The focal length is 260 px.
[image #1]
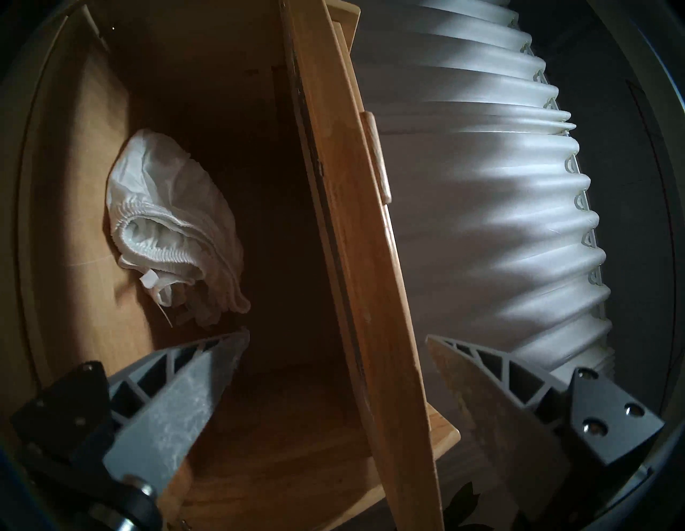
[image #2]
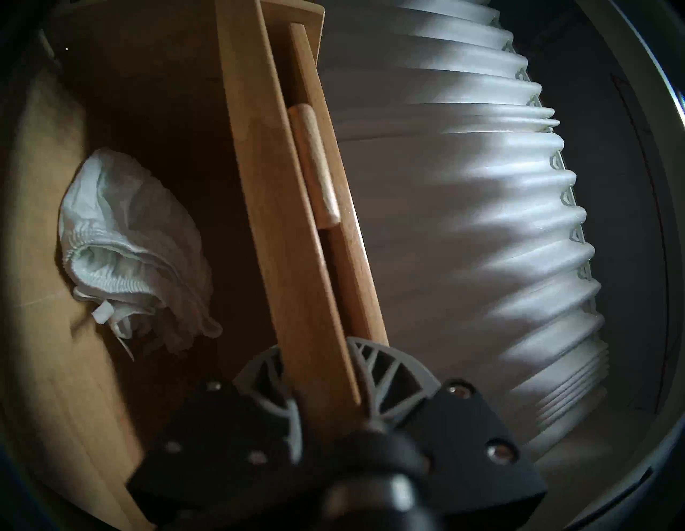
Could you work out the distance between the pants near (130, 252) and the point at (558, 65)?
239.1 centimetres.

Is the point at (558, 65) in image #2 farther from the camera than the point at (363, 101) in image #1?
Yep.

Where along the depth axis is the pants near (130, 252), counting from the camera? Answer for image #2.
16.8 centimetres.

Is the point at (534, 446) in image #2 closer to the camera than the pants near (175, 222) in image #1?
Nope.

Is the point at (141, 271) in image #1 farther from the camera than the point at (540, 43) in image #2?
Nope.

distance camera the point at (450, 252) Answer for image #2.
118.8 centimetres.

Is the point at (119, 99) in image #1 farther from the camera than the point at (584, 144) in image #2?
Nope.

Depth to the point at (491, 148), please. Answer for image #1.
123.2 centimetres.

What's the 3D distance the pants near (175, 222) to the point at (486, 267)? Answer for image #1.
134.4 centimetres.

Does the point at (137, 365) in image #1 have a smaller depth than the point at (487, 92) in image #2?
Yep.

